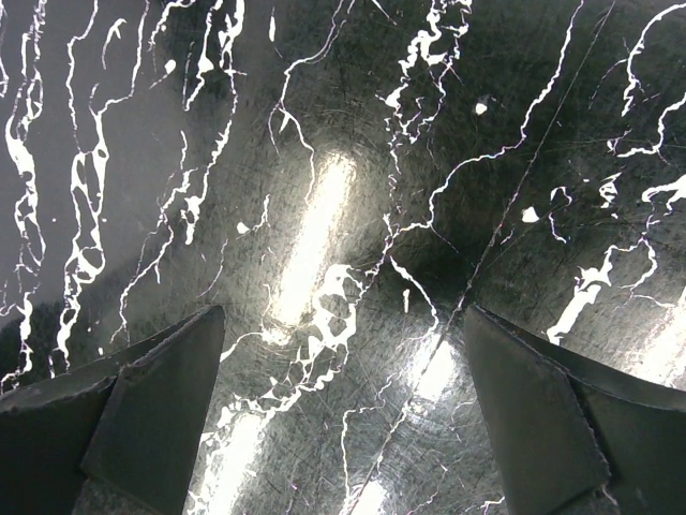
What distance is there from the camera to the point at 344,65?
0.186 m

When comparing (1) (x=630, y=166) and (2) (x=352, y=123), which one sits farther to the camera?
(2) (x=352, y=123)

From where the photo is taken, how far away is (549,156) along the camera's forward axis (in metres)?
0.168

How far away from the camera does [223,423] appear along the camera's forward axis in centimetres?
24.2

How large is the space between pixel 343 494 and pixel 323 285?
115 millimetres

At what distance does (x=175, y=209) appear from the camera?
0.226m

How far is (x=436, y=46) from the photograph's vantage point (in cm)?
17.3

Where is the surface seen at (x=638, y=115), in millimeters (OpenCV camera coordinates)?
(110, -55, 156)

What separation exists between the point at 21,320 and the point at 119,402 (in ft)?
0.862

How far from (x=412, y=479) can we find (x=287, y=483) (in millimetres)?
72

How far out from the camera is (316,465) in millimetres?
227

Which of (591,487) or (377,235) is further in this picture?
(377,235)

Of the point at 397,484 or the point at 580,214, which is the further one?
the point at 397,484

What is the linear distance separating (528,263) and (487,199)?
3.2cm

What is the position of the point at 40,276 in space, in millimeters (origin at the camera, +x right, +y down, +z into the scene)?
(-197, 9, 266)

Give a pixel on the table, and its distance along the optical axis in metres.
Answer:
(322, 161), 0.197 metres

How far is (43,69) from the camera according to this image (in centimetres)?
23.7

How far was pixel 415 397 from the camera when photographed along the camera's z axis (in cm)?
20.2
